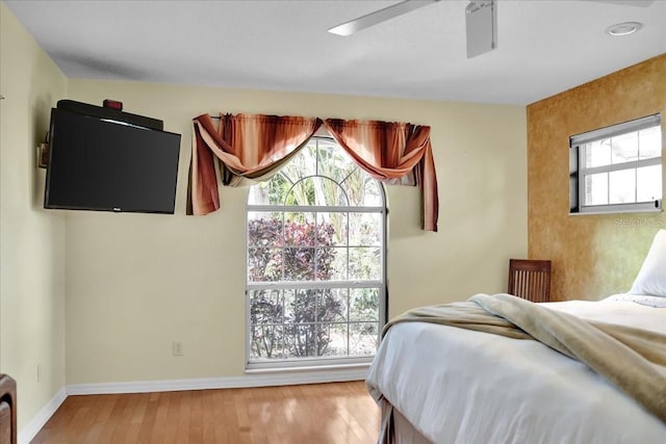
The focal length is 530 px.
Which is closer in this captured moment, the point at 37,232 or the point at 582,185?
the point at 37,232

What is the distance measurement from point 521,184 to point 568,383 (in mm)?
3429

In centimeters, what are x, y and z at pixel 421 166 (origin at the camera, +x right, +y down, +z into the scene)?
(77, -47, 455)

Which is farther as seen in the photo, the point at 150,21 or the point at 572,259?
the point at 572,259

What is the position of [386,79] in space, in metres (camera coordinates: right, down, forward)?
(0.41, -1.08, 4.01)

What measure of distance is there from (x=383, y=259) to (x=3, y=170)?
2.88m

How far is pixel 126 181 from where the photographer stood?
3.39 meters

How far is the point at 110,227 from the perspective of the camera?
3998 millimetres

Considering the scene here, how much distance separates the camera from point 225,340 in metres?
4.20

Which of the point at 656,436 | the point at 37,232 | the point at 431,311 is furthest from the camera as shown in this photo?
the point at 37,232

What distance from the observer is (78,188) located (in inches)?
123

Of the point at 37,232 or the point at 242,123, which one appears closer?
the point at 37,232

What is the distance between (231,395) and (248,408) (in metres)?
0.34

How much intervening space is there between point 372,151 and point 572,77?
161cm

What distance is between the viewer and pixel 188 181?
4.09 m

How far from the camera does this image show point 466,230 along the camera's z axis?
4.68m

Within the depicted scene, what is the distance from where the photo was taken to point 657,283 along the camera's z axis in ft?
10.3

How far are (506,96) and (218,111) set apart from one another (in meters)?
2.41

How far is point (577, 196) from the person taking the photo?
4.26m

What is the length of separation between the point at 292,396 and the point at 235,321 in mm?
745

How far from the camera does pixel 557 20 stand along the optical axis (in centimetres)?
290

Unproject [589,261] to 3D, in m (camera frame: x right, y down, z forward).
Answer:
(1.98, 0.30, 4.08)

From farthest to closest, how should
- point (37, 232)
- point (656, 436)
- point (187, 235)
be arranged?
1. point (187, 235)
2. point (37, 232)
3. point (656, 436)
